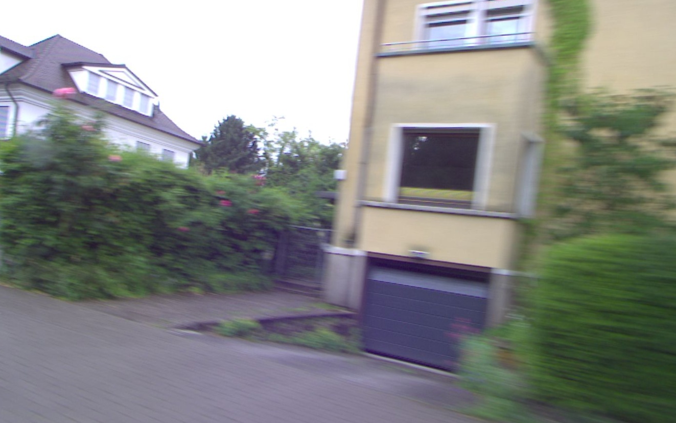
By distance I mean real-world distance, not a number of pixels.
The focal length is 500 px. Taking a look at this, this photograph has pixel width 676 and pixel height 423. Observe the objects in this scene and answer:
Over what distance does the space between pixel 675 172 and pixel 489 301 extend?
3507mm

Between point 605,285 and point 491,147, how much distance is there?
5408 mm

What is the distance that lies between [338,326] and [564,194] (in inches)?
176

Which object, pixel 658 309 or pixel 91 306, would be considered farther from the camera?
pixel 91 306

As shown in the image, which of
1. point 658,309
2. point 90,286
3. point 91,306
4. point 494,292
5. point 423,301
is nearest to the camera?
point 658,309

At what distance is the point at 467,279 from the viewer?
9788mm

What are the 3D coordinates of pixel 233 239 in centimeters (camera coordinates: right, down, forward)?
(-247, 64, 1165)

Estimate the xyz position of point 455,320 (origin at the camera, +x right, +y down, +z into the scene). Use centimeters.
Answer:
(216, 197, 964)

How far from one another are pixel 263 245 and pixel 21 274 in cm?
541

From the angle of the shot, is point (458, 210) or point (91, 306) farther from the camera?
point (458, 210)

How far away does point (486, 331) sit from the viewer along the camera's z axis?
9.39 m

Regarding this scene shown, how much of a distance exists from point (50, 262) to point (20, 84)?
50.6 feet

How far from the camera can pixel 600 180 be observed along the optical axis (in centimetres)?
914

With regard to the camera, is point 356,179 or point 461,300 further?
point 356,179

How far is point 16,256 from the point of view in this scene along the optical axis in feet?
26.5

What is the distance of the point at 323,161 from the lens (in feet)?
113

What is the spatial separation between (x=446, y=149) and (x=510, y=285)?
4889 mm

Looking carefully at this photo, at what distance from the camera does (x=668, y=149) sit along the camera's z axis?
9.01 m

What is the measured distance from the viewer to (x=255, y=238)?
39.5 ft

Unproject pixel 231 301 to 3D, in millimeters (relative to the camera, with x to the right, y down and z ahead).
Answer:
(-2111, 1708, 9718)

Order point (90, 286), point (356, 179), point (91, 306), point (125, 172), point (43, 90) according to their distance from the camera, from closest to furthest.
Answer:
point (91, 306) < point (90, 286) < point (125, 172) < point (356, 179) < point (43, 90)

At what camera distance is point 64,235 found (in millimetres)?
7816

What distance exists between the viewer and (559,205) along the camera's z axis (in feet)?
28.9
